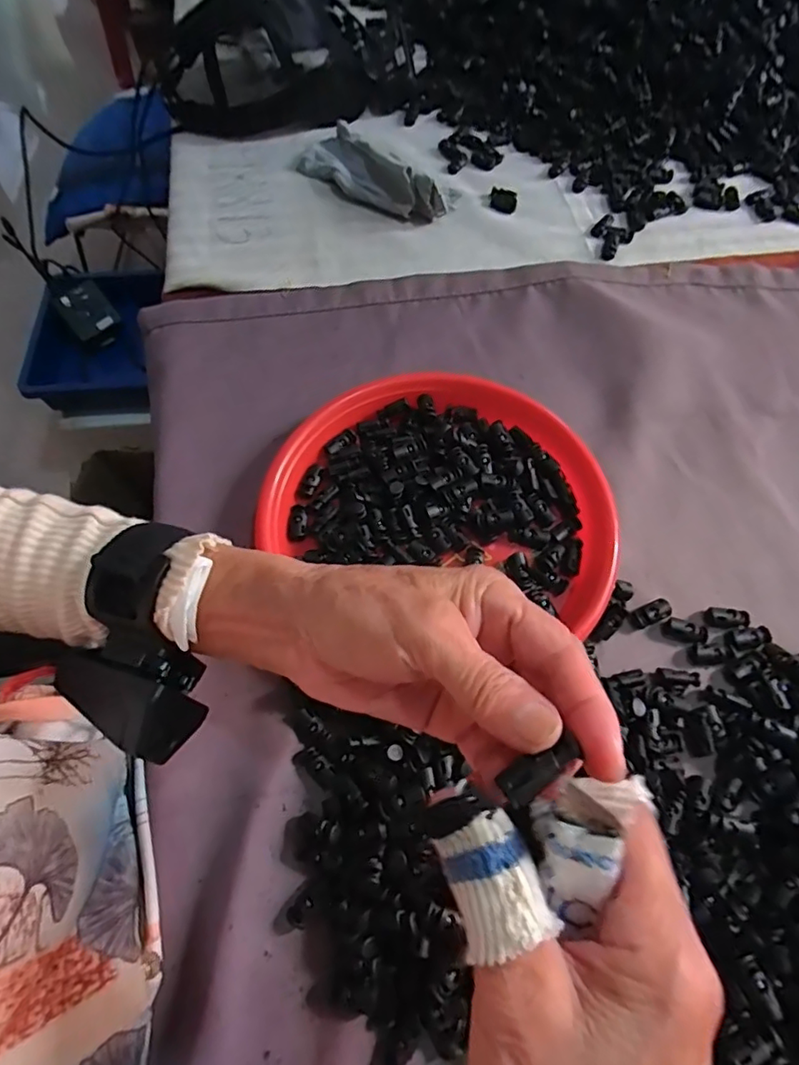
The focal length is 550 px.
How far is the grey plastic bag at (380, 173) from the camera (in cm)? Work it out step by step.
Edge pixels: (314, 144), (444, 215)
Actual span ≈ 15.8 cm
Span in pixels = √((444 - 314)² + (215 - 144)²) = 148 px
Distance = focal length × actual span / span in pixels = 550 × 15.8 / 148 = 58.7 cm
